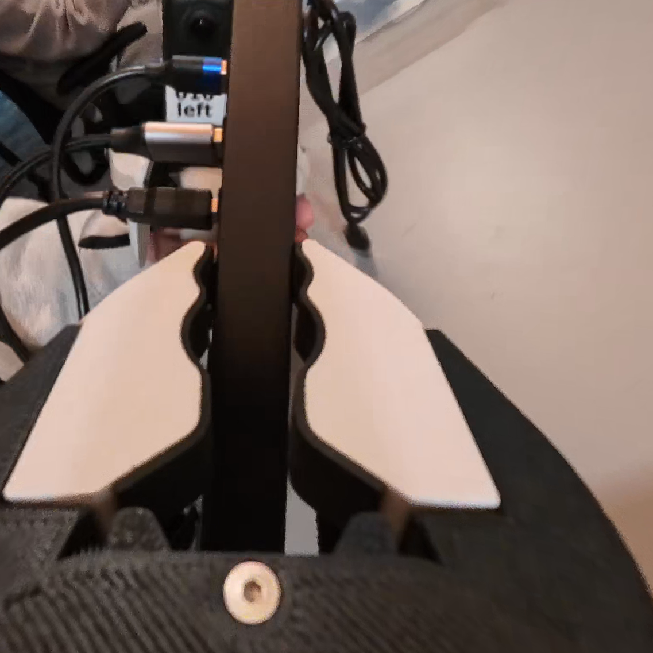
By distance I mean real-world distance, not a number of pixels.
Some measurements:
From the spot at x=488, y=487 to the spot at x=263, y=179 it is 88 mm.
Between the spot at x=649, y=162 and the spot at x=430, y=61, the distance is 198 mm.
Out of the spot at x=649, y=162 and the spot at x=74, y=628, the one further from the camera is the spot at x=649, y=162.
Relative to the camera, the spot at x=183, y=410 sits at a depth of 76 mm.
